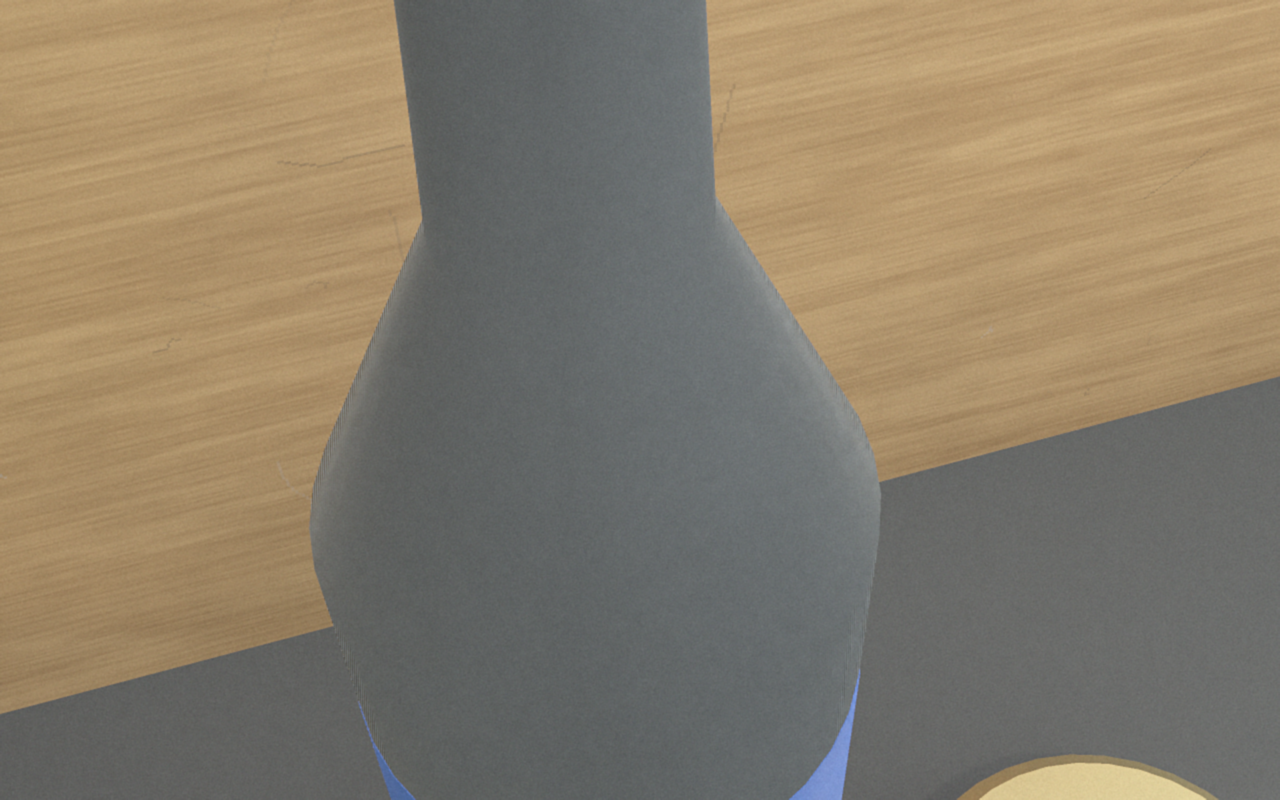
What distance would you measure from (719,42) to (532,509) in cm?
15.8

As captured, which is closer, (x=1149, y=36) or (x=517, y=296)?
(x=517, y=296)

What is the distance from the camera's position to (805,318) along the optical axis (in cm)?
38.6

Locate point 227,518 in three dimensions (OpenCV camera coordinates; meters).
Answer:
(-0.095, 0.027, 0.380)

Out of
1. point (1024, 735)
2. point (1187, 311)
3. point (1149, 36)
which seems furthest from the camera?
point (1187, 311)

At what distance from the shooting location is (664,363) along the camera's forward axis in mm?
176

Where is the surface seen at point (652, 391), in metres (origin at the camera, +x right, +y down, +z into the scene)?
(0.001, -0.001, 0.176)

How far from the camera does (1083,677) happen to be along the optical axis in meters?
0.41

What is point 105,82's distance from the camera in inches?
11.12

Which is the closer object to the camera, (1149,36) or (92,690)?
(1149,36)

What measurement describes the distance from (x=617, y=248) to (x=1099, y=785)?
0.774ft

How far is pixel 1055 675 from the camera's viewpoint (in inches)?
16.14

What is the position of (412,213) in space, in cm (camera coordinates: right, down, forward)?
(-4.5, -3.7, 32.5)

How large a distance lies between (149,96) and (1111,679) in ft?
0.87

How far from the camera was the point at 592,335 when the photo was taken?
0.17 m

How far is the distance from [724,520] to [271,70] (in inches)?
5.74

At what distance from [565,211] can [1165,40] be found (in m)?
0.23

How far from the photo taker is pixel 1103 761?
0.36 m

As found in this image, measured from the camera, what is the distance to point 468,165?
0.516ft

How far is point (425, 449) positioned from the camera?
18.5 centimetres

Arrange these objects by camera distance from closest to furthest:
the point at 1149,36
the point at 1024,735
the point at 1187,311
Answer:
1. the point at 1149,36
2. the point at 1024,735
3. the point at 1187,311

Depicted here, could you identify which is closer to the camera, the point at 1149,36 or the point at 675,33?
the point at 675,33

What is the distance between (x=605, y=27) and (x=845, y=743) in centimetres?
13.6
